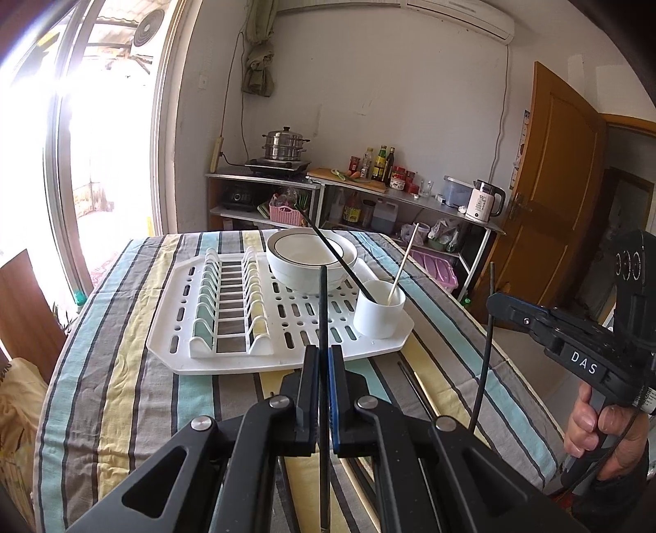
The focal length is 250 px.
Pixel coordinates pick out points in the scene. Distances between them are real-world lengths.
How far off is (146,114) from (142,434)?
4.926 ft

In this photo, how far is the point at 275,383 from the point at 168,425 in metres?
0.140

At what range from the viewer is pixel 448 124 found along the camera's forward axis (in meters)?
1.308

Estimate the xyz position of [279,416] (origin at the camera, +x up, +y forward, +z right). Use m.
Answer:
(-0.043, 0.075, -0.015)

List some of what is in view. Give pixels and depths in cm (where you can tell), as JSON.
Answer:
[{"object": "white cup", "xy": [379, 314], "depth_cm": 33.5}, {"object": "black chopstick", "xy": [323, 312]}, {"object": "drying rack", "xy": [181, 328], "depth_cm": 31.1}, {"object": "striped bench", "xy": [119, 394]}]

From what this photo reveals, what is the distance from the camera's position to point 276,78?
1340 millimetres

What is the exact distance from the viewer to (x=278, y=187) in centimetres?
152.9

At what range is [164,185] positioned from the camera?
1115 mm

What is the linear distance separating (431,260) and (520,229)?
671 mm

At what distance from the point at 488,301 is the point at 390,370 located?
192 mm

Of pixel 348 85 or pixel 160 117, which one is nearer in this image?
pixel 160 117

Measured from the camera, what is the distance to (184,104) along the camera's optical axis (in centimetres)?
91.3

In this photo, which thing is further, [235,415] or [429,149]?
[429,149]

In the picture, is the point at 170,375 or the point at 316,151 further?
the point at 316,151

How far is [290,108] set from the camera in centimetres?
146.4

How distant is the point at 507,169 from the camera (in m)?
1.351

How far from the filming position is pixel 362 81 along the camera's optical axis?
1.287 m

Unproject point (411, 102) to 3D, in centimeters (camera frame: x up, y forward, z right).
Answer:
(124.6, 129.5, 58.1)
